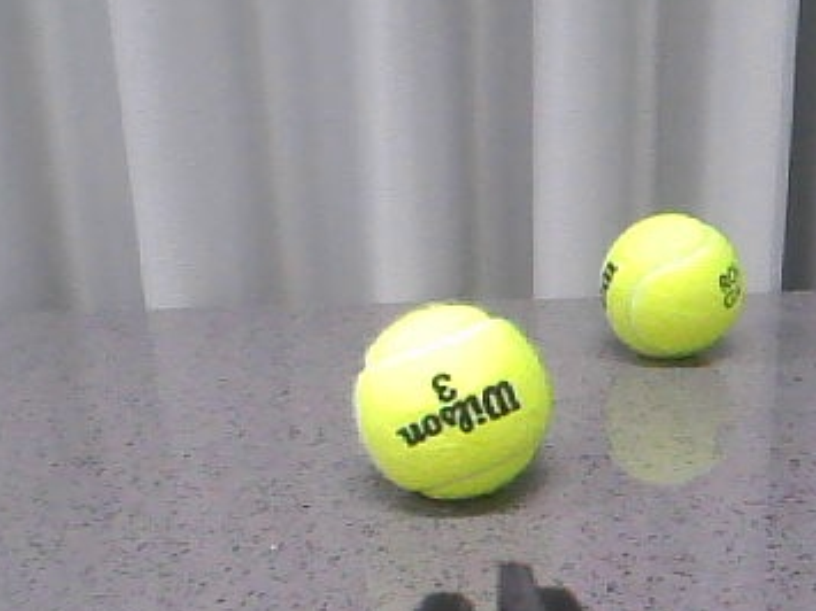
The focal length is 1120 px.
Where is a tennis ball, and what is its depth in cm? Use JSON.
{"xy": [451, 400], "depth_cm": 36.5}
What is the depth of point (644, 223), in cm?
53.8
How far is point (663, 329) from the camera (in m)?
0.521
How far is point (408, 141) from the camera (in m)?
0.634
